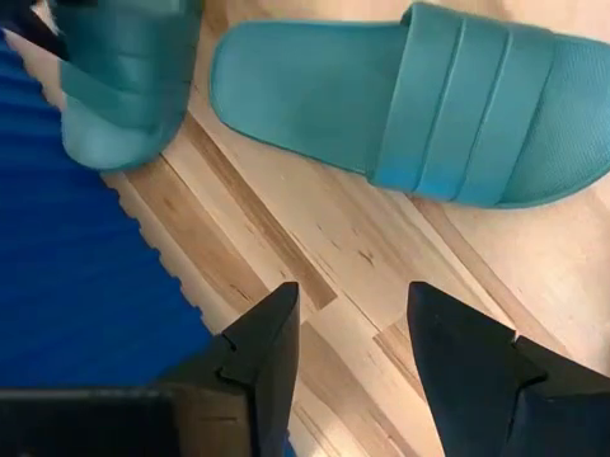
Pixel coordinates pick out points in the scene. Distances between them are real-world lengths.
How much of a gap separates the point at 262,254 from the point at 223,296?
0.054 m

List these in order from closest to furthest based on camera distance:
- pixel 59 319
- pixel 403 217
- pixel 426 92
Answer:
pixel 426 92, pixel 59 319, pixel 403 217

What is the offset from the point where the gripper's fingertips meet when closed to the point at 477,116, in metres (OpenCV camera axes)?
(0.071, -0.076, 0.092)

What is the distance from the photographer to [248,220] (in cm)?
32.6

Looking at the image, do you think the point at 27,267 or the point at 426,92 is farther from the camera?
the point at 27,267

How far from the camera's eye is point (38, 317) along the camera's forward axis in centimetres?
22.7

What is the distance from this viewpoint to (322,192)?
0.986ft

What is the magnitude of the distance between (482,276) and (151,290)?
0.791ft

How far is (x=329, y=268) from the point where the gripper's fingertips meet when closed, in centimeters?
19.9

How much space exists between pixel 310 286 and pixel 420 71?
6.91 inches

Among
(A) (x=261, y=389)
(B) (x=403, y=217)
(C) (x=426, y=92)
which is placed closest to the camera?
(A) (x=261, y=389)

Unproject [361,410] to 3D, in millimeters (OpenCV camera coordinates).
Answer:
(44, 142, 316)

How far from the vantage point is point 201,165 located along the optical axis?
1.098ft

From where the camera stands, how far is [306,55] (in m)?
0.266

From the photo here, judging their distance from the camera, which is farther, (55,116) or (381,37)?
(55,116)

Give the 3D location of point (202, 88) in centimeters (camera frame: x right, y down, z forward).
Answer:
(-7.9, -10.9, 32.4)

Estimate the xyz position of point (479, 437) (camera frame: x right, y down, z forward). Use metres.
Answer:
(0.030, 0.036, 0.069)

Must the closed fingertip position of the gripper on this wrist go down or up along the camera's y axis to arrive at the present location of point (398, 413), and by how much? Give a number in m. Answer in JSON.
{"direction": "down", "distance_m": 0.119}

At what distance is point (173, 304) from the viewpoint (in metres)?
0.329

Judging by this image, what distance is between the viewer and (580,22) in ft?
0.749

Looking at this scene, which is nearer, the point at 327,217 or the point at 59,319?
the point at 59,319

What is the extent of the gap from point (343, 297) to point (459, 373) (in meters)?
0.233

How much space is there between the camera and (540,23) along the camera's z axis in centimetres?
23.5

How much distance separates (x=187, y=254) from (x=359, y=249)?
15.0 cm

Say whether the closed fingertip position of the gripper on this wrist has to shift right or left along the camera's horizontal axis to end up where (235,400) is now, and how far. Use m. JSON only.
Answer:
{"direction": "left", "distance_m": 0.024}

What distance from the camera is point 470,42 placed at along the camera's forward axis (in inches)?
7.54

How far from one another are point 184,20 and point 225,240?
0.531ft
